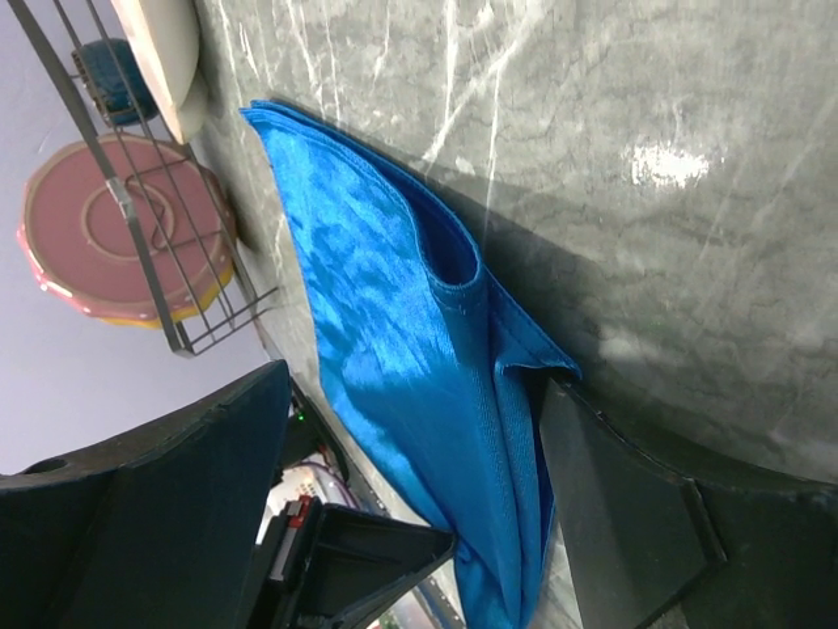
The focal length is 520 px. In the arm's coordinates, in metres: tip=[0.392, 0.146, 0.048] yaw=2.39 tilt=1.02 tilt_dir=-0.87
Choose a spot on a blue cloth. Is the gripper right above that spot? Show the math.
Blue cloth: at (426, 346)
Going straight down, the gripper lands at: (506, 329)
Error right in the picture ≈ -0.040 m
Error up in the picture ≈ -0.041 m
Picture right, in the arm's axes = (cos(yaw), sin(yaw)) = (cos(2.39), sin(2.39)) = (-0.731, 0.683)
Picture up, in the arm's axes = (-sin(yaw), cos(yaw)) = (-0.683, -0.731)
Move = error right × picture right + error up × picture up = -0.040 × (-0.731, 0.683) + (-0.041) × (-0.683, -0.731) = (0.057, 0.003) m
New position = tip + move = (0.392, 0.146) + (0.057, 0.003) = (0.449, 0.149) m
Distance to move = √(0.057² + 0.003²) = 0.057 m
Lined up (within 0.02 m)? 0.057 ≥ 0.02, so no
